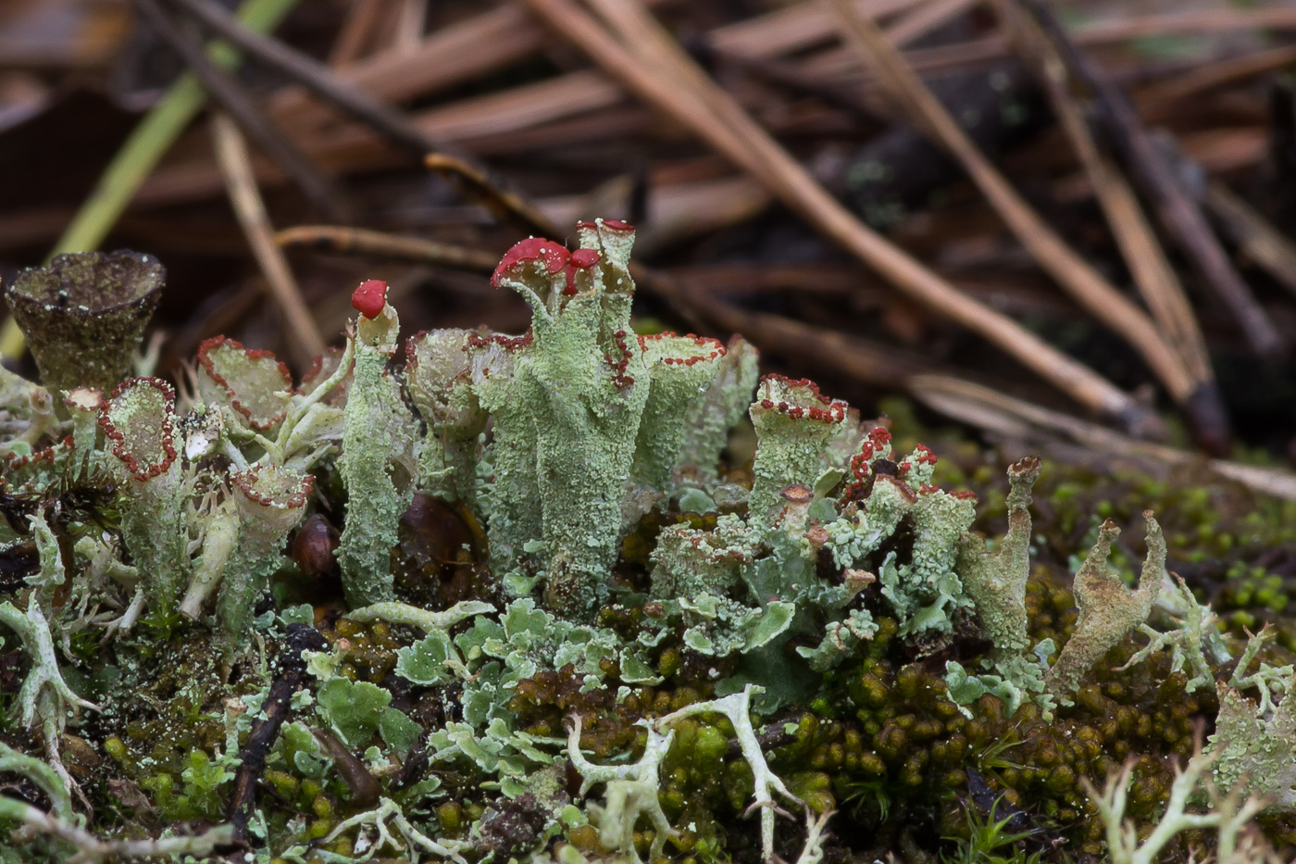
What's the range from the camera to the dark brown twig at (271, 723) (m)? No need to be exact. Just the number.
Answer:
0.09
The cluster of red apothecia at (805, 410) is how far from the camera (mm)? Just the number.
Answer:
92
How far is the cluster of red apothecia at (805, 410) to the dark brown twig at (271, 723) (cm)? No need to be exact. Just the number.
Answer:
3
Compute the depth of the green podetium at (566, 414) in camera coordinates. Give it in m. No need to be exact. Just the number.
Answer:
0.09
